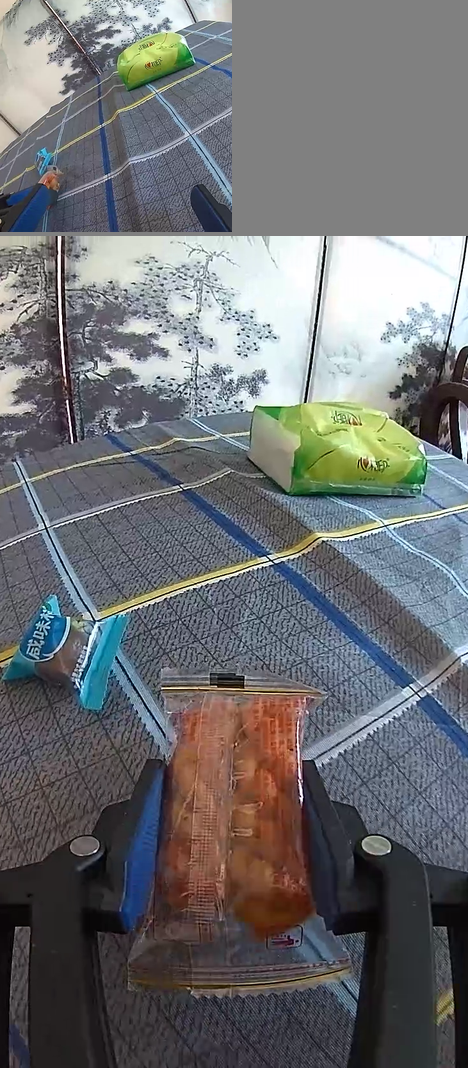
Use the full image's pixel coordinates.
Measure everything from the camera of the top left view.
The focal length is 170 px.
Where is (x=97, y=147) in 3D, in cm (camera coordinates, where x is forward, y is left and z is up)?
(24.9, 2.8, -4.5)

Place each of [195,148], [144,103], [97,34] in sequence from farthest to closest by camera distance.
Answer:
[97,34], [144,103], [195,148]

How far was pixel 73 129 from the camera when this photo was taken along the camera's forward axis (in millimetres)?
345

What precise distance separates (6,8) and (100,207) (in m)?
0.76

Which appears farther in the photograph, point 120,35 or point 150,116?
point 120,35

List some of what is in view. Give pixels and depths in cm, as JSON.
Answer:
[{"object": "blue snack", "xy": [42, 160], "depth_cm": 27.5}, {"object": "orange packet", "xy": [52, 181], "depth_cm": 21.2}, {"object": "green pack", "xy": [155, 63], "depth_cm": 28.3}]

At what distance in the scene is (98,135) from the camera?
271 mm

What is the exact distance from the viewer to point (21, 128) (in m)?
0.78

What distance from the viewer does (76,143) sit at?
0.958 ft

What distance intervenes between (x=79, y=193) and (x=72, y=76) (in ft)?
1.86

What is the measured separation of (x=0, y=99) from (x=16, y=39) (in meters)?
0.29

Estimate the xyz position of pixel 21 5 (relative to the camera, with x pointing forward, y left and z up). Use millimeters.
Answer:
(501, 366, 444)

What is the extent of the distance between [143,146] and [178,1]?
28.47 inches

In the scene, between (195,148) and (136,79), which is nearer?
(195,148)

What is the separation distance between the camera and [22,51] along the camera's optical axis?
599mm

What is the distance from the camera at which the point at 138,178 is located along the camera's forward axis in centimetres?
15.9

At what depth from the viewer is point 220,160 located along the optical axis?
0.13m

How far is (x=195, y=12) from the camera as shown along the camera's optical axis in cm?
62.9
